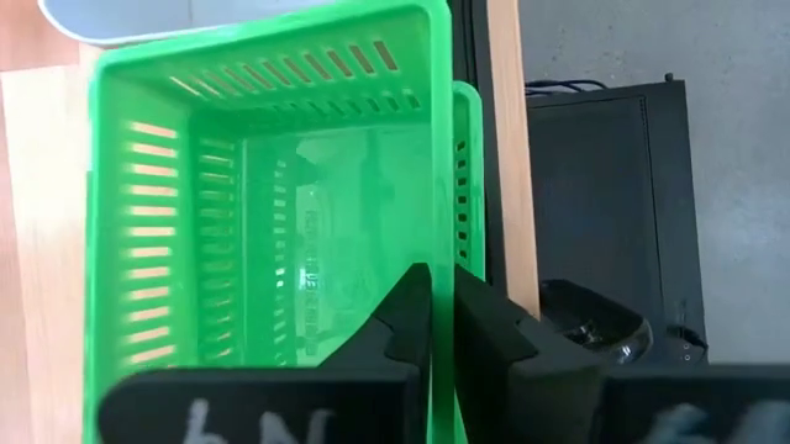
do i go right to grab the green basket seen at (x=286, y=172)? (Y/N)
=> N
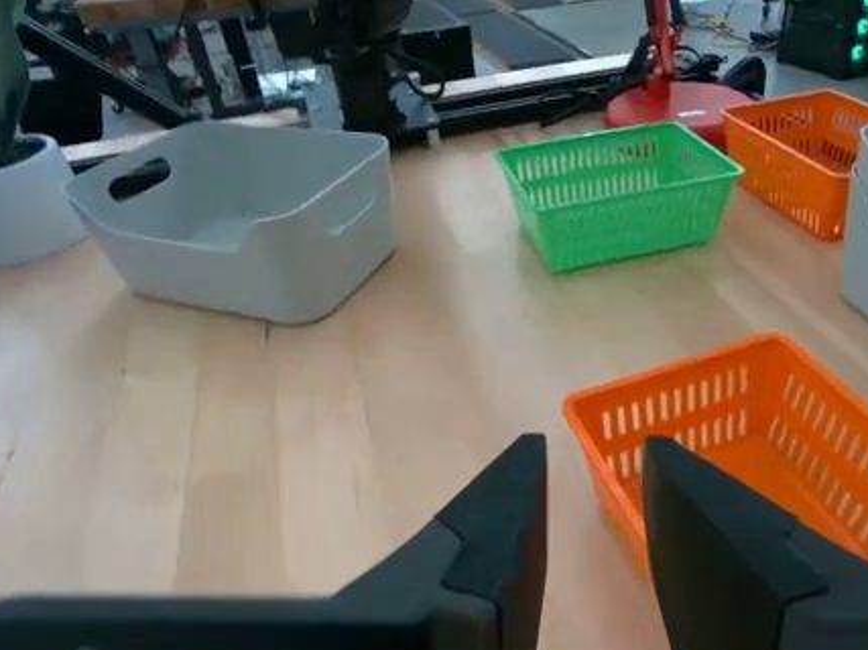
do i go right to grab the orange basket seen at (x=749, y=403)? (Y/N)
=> Y
